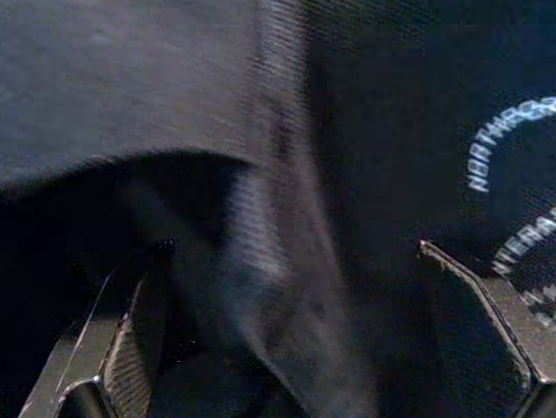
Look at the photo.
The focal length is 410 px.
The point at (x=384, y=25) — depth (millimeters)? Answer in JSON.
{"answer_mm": 89}
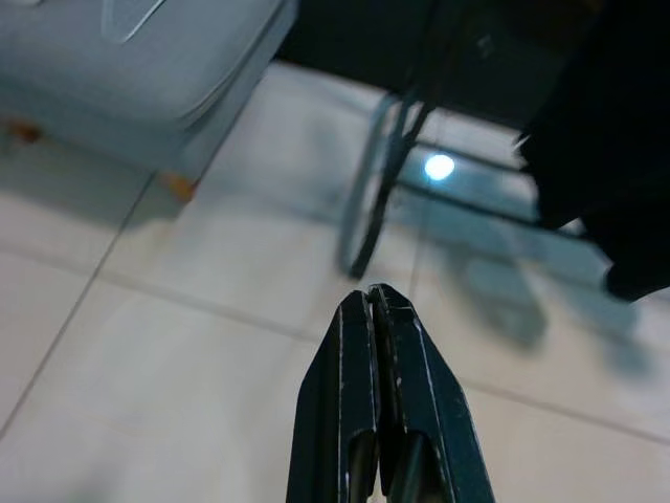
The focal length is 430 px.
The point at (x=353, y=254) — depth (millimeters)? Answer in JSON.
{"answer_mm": 868}
